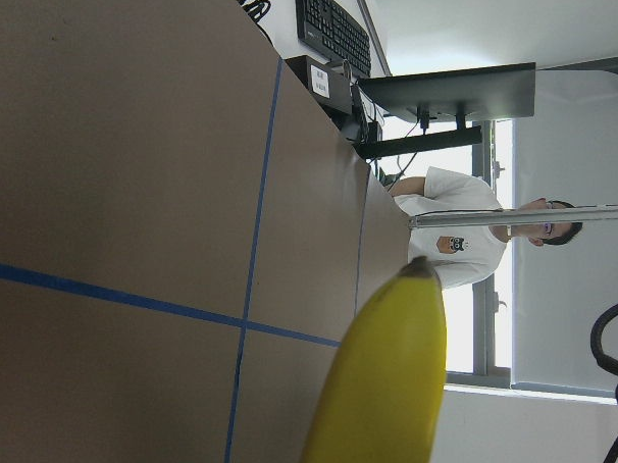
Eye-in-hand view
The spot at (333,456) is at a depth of 13.3 centimeters.
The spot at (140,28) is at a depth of 46.2 centimeters.
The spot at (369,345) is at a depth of 18.4 centimeters.
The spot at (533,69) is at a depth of 84.3 centimeters.
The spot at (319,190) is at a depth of 83.2 centimeters.
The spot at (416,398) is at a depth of 14.0 centimeters.
